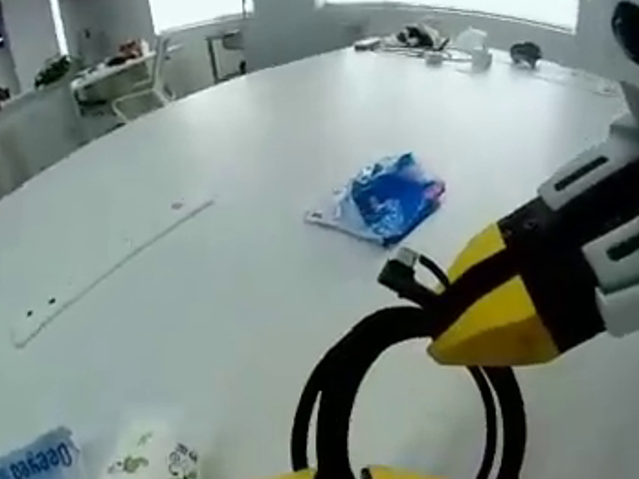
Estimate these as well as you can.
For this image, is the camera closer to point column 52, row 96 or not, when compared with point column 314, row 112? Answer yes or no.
No.
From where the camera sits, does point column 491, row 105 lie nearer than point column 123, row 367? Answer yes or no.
No.
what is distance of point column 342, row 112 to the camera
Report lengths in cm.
71.6
